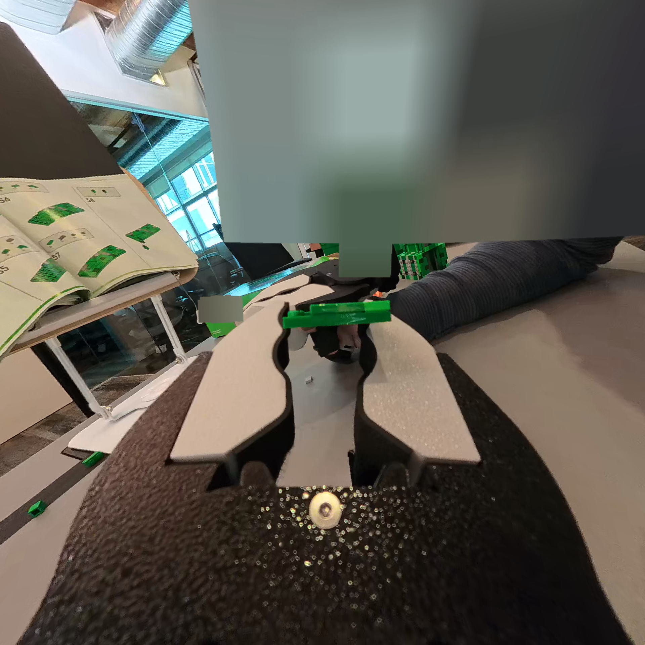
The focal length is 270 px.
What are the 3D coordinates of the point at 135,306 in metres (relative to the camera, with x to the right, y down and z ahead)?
(-2.018, -0.169, 2.927)

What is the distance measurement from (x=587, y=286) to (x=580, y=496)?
26.4 centimetres

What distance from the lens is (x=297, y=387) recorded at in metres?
0.313

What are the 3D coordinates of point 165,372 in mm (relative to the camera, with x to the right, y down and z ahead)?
(-295, 93, 509)

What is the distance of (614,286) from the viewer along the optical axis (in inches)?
10.98

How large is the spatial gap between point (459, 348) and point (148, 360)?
385.8 centimetres

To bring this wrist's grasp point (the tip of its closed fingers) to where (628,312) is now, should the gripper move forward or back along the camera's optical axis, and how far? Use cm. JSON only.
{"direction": "forward", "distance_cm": 9.2}

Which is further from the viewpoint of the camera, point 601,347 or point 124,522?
point 601,347

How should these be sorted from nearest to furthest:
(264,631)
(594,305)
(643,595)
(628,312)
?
(264,631) → (643,595) → (628,312) → (594,305)

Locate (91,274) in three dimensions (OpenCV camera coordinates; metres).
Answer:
(-0.293, -0.061, 0.343)

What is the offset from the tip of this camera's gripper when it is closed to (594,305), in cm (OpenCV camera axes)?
(26.3, -0.7, 11.7)

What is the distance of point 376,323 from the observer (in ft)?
0.356

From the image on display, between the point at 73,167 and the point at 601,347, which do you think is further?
the point at 73,167

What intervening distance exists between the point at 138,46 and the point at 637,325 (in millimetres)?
3794

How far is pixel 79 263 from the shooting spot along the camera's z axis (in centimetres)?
34.0

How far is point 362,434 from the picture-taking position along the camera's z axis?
0.073 metres

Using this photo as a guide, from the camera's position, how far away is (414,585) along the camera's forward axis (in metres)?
0.041

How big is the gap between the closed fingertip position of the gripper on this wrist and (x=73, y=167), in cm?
50.6

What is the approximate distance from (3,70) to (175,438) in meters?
0.655

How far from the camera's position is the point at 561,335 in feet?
0.785

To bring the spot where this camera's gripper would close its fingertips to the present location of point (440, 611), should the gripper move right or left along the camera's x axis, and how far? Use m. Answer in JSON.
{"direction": "right", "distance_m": 0.017}

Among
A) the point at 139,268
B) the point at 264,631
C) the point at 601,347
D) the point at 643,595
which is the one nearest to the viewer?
the point at 264,631

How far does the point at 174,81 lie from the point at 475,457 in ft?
14.183

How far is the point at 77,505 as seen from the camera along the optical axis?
255 millimetres

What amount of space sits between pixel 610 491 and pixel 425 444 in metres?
0.140

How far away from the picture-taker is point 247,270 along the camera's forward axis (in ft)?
4.516

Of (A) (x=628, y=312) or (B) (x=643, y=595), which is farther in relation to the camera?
(A) (x=628, y=312)
